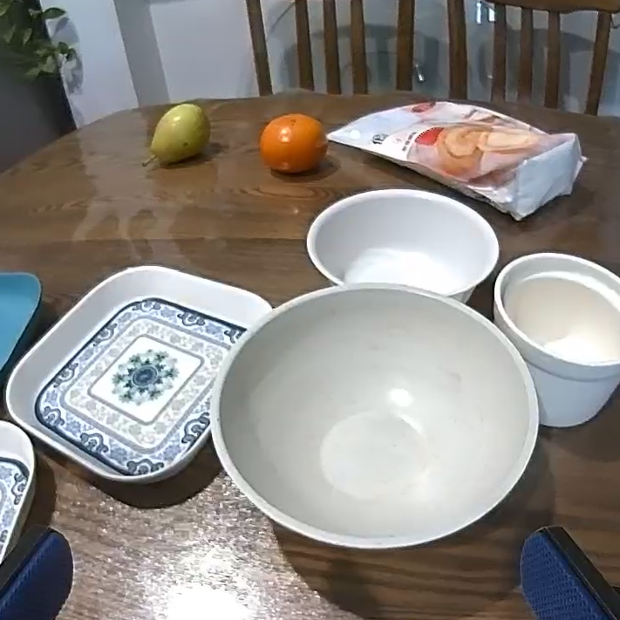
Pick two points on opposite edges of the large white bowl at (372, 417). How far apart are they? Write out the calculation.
True size ≈ 14.5 cm
Opposite edges: (211, 416), (538, 416)
Size in the image = 538 - 211 = 327 px
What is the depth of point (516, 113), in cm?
58.9
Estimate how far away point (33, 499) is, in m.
0.28
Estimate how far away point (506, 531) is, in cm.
25.7
